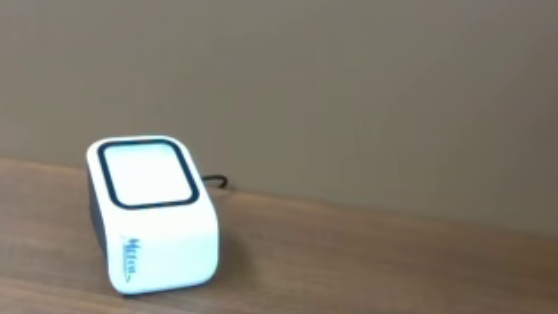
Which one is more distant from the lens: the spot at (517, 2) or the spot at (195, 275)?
the spot at (517, 2)
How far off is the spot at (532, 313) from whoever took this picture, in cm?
about 48.1 cm
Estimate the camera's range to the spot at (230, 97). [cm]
about 61.2 cm
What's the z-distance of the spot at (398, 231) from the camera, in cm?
about 59.4 cm
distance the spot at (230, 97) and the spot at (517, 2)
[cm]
about 28.2 cm
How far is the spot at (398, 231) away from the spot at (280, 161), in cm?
about 14.3 cm
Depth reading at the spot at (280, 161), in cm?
about 63.1 cm
